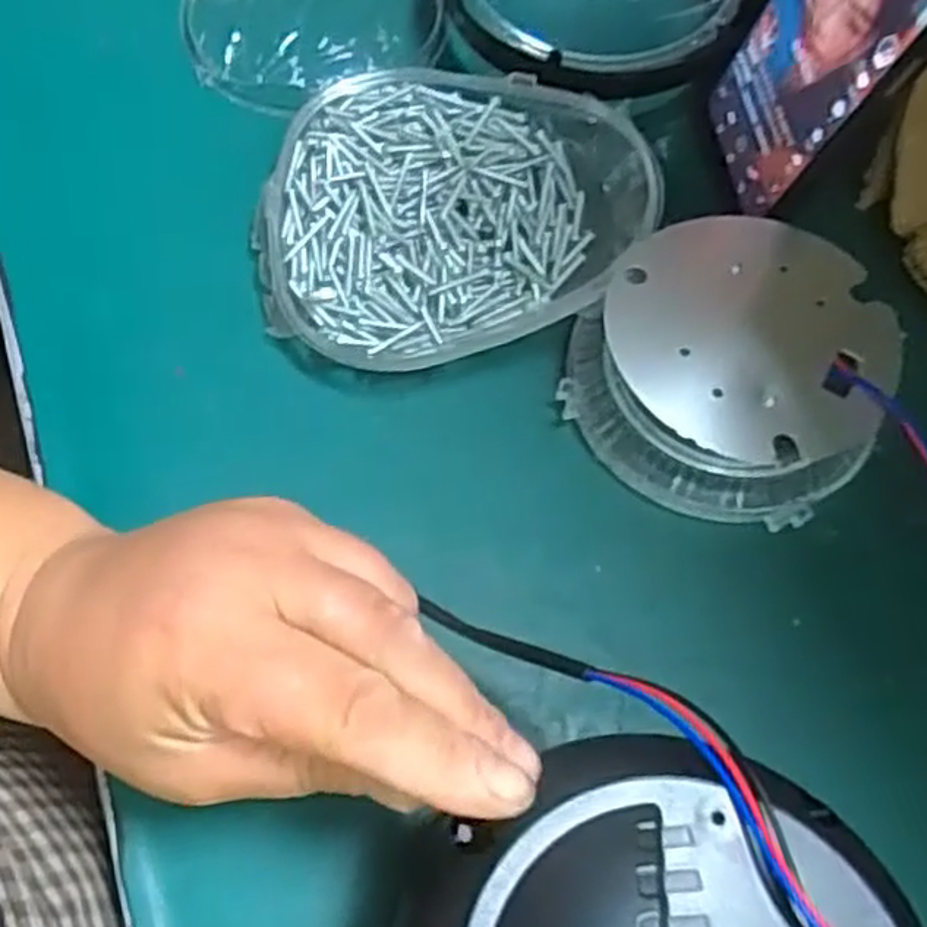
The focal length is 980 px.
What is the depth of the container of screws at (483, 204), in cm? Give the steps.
Opposite edges: (254, 222), (660, 222)
Real size ≈ 16.0 cm
Apparent size = 660 - 254 = 406 px
Depth = focal length × real size / apparent size = 980 × 16.0 / 406 = 38.6 cm
